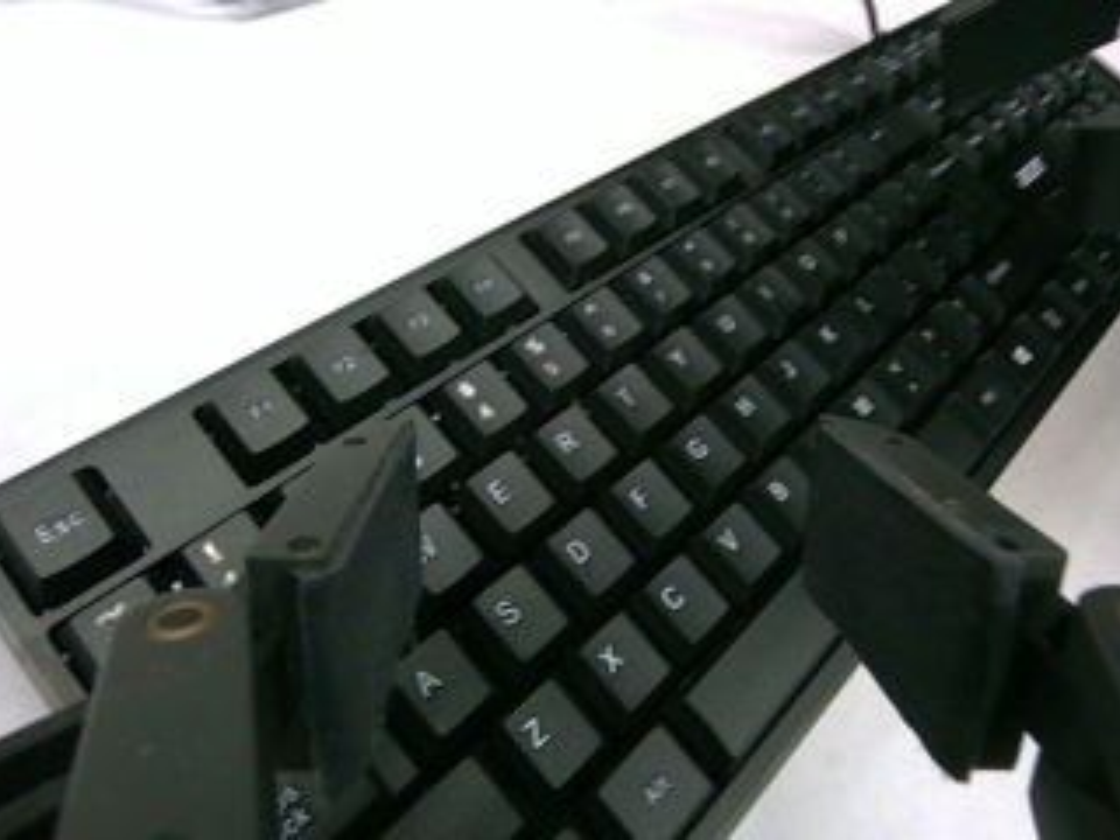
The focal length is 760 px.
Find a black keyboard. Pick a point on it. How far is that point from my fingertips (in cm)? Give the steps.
Where the fingertips would meet: pixel (617, 470), depth ≈ 11.4 cm
Black keyboard: pixel (827, 260), depth ≈ 21.0 cm
Ahead = object depth − fingertip depth = 21.0 − 11.4 = 9.6 cm
Right of the fingertips ≈ 6.6 cm
Down from the fingertips ≈ -5.2 cm
Total distance = √(ahead² + right² + down²) = √(9.6² + 6.6² + (-5.2)²) = 12.8 cm
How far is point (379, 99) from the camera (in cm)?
22.5
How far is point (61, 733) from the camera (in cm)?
6.3
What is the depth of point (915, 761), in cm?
16.8
